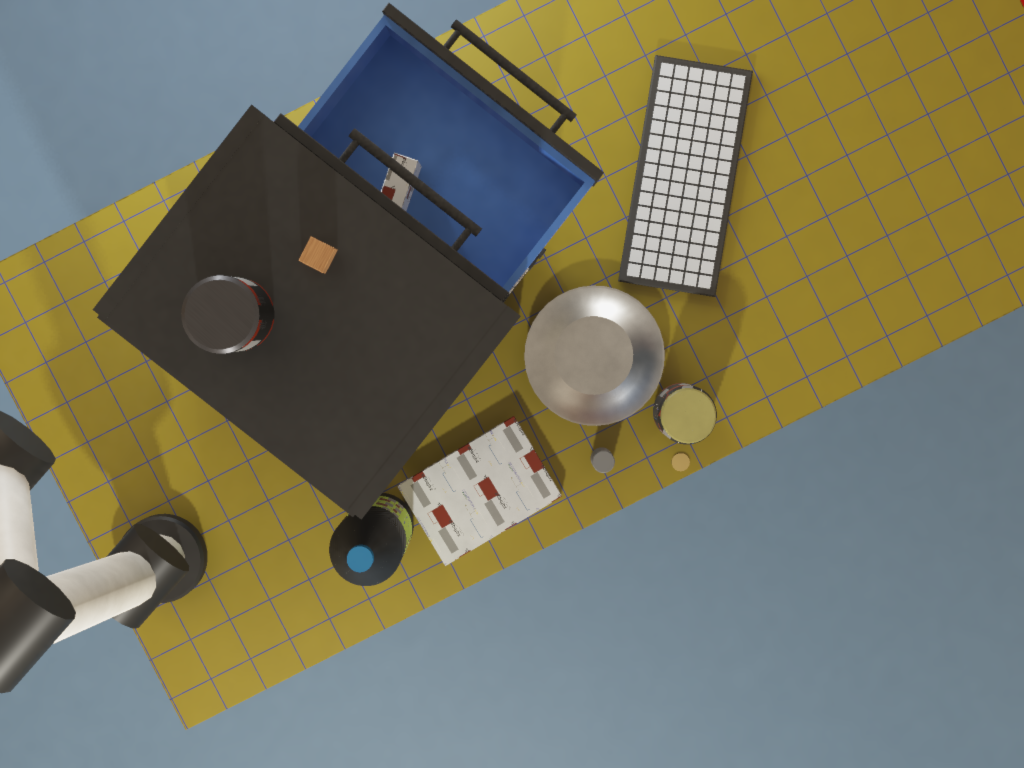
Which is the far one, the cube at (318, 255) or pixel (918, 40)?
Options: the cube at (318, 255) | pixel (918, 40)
pixel (918, 40)
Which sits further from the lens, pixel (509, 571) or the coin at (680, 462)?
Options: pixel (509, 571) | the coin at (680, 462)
pixel (509, 571)
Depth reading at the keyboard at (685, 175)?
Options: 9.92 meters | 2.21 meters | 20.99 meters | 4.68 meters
2.21 meters
